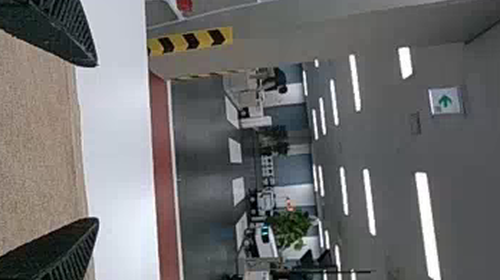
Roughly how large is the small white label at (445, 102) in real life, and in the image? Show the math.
True size ≈ 22.9 cm
Opposite edges: (444, 87), (447, 113)
Apparent size = √((447 − 444)² + (113 − 87)²) = 26 px
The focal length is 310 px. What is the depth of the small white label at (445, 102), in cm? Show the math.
Depth = focal length × true size ÷ apparent size = 310 × 22.9 ÷ 26 = 273.0 cm
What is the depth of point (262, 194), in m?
9.137
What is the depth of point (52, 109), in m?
0.330
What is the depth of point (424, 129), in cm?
352.6
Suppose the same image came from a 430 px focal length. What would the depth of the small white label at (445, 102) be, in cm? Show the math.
Depth = focal length × true size ÷ apparent size = 430 × 22.9 ÷ 26 = 378.7 cm
